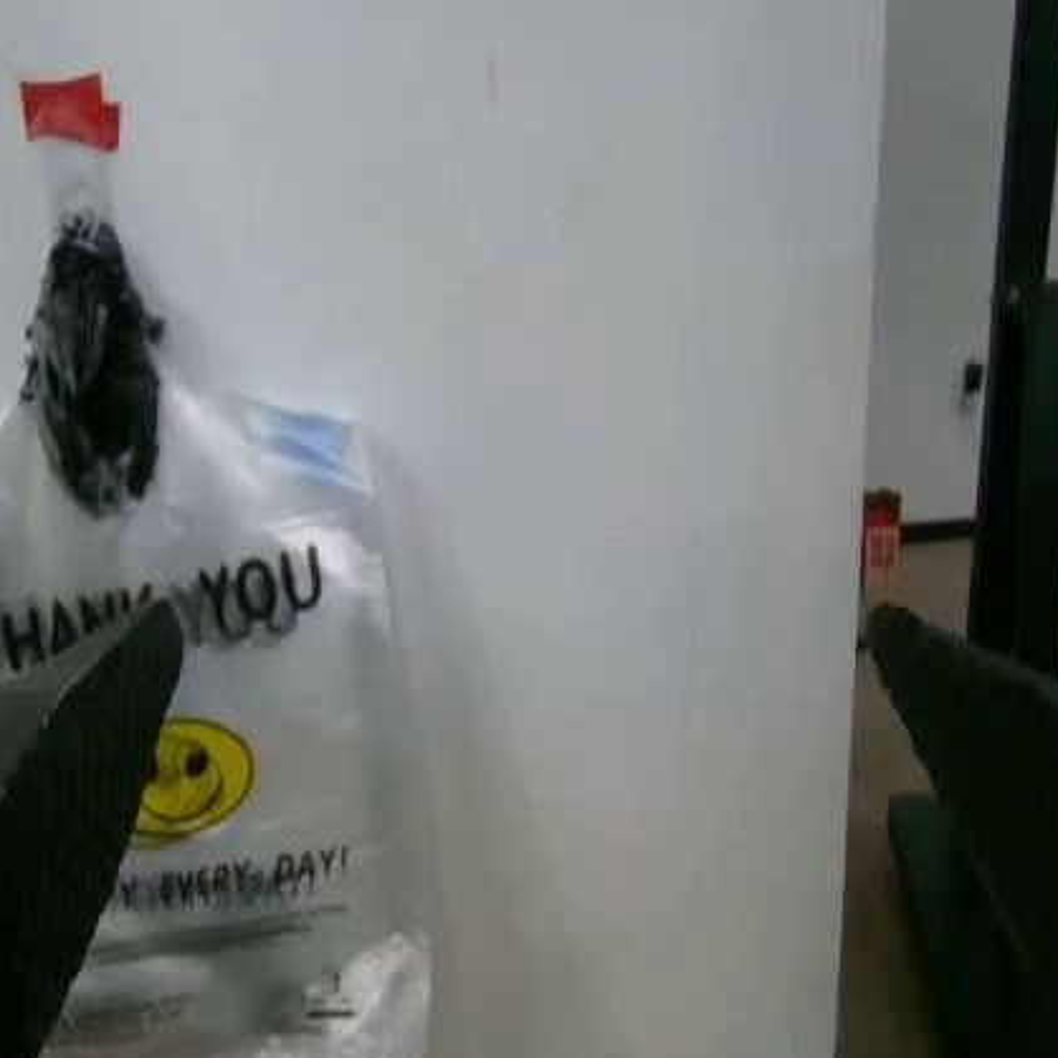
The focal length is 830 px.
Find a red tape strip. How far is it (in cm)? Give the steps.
Pixel: (69, 110)
Edges: (24, 113), (120, 113)
Apparent size = 120 - 24 = 96 px
Actual size ≈ 5.9 cm
Depth = focal length × actual size / apparent size = 830 × 5.9 / 96 = 51.0 cm
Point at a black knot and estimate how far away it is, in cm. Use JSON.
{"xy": [94, 365], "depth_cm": 49.4}
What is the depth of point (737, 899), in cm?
61.2
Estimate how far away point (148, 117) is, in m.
0.505
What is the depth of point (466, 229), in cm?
52.3
